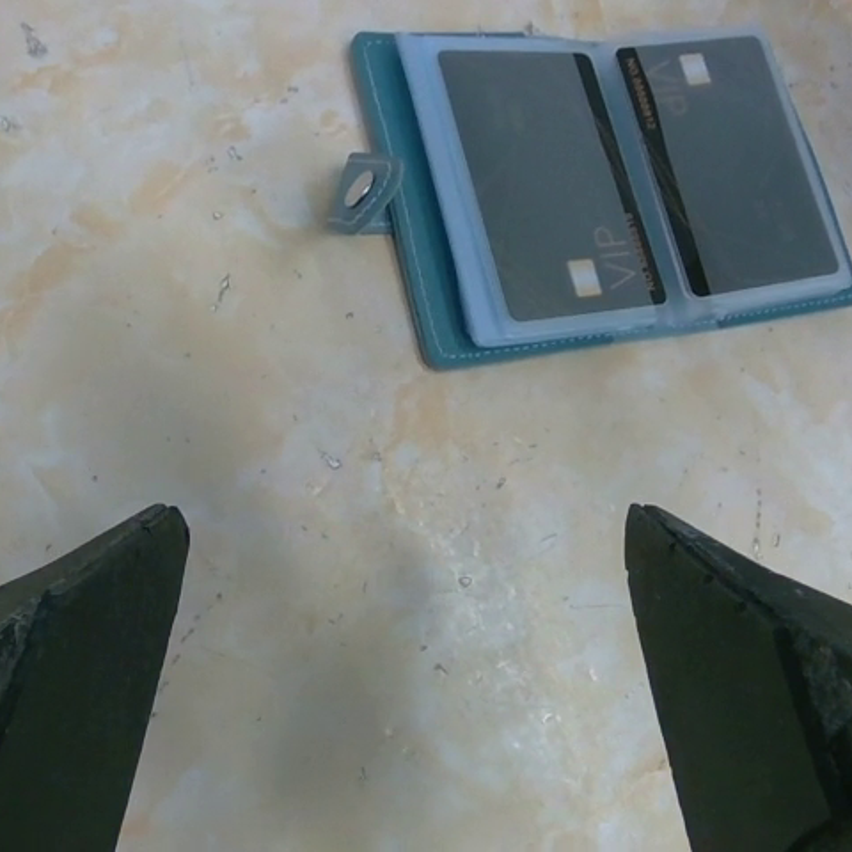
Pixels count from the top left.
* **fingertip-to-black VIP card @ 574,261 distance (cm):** 10.8
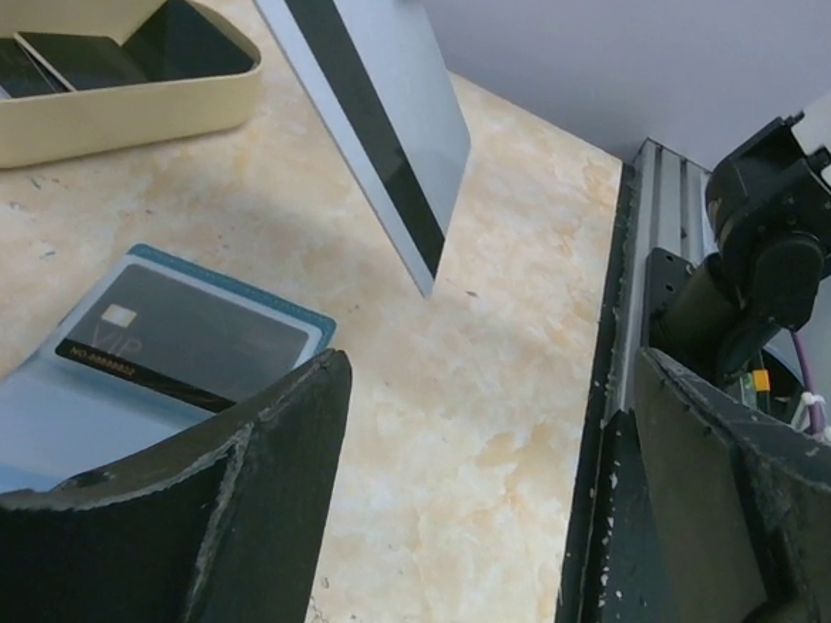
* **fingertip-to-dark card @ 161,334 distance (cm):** 17.5
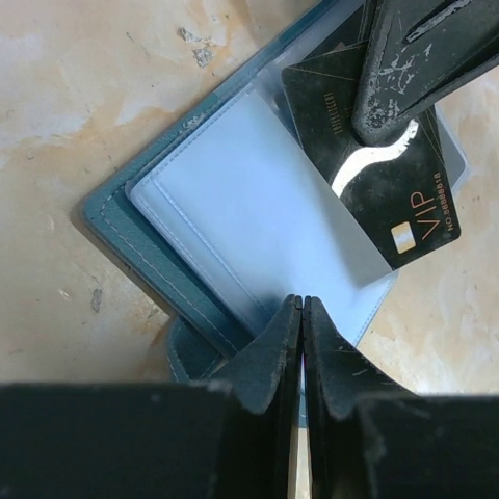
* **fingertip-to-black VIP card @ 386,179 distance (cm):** 6.1
